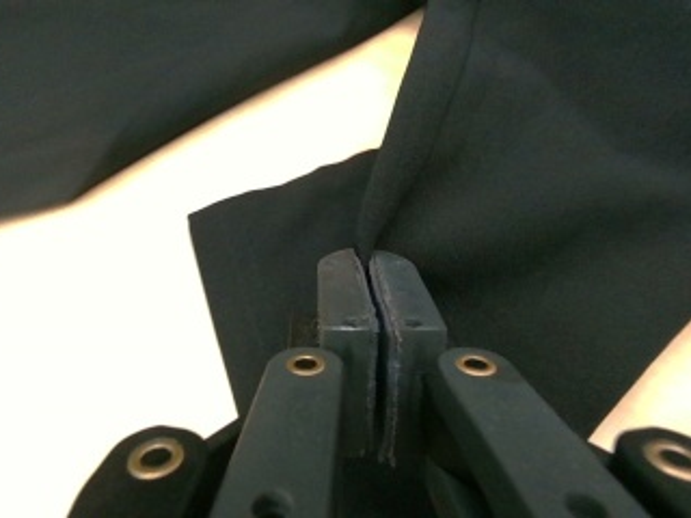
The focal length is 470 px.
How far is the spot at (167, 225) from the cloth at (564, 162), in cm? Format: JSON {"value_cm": 13.7}
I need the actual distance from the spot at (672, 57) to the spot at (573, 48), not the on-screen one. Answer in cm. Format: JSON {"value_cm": 3.4}
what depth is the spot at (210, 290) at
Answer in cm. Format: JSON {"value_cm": 13.9}
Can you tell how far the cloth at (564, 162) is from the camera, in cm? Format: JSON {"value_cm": 16.3}
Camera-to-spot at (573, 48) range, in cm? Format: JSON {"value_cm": 18.6}
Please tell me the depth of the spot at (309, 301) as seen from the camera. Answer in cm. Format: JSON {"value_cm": 13.4}
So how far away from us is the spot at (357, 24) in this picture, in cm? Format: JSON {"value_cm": 19.4}
